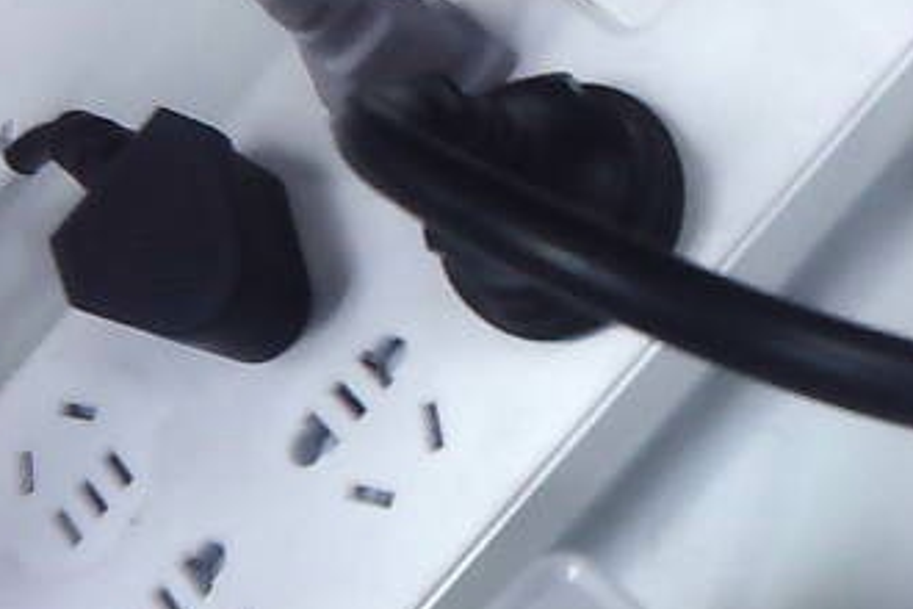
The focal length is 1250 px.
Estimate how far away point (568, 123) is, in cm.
16.5
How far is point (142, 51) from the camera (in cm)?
27.6
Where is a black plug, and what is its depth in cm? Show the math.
Position in the image: (178, 244)
Endpoints: (128, 326), (193, 120)
Apparent span = sqrt((193 - 128)^2 + (326 - 120)^2) = 216 px
Actual span ≈ 3.4 cm
Depth = focal length * actual span / apparent span = 1250 * 3.4 / 216 = 19.7 cm
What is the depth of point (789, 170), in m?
0.175
